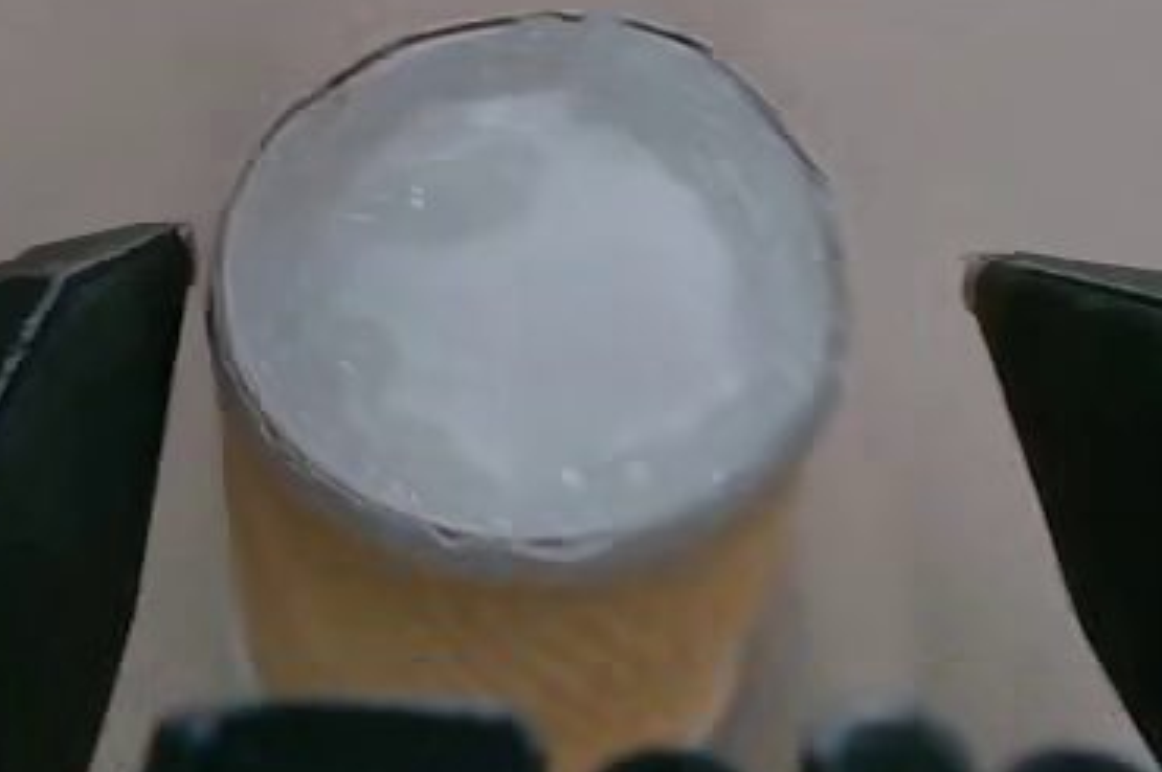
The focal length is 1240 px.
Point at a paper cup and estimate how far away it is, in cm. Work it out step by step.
Pixel: (529, 302)
Endpoints: (219, 287), (792, 474)
Apparent span = sqrt((792 - 219)^2 + (474 - 287)^2) = 603 px
Real span ≈ 4.3 cm
Distance = focal length * real span / apparent span = 1240 * 4.3 / 603 = 8.8 cm
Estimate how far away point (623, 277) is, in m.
0.093
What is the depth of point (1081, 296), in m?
0.087
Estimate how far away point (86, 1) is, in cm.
22.3
